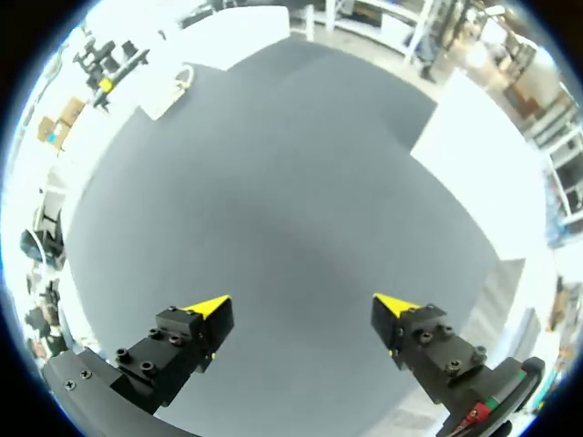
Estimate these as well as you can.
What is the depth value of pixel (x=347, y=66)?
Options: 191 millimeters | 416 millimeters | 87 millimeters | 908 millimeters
416 millimeters
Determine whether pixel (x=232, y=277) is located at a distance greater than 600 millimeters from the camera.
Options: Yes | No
No
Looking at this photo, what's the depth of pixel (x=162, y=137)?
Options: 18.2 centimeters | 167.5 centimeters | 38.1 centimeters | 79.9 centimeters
38.1 centimeters
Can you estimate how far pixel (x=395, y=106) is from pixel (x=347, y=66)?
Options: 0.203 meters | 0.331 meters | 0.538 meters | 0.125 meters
0.203 meters
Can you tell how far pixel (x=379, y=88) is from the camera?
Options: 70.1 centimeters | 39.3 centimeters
39.3 centimeters
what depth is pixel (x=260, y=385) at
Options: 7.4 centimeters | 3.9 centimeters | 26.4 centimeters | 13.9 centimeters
26.4 centimeters
